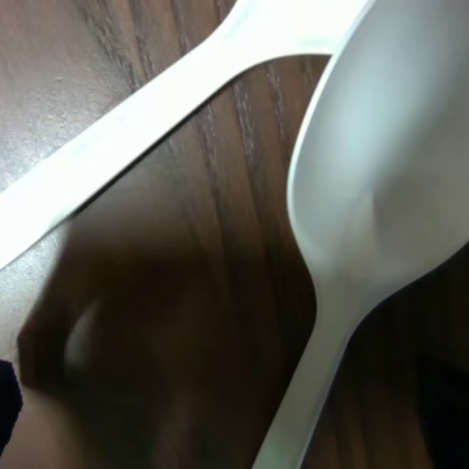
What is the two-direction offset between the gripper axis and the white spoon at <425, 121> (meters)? 0.039 meters right, 0.057 meters up
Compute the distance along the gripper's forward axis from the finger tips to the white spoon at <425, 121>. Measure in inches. 0.3 inches
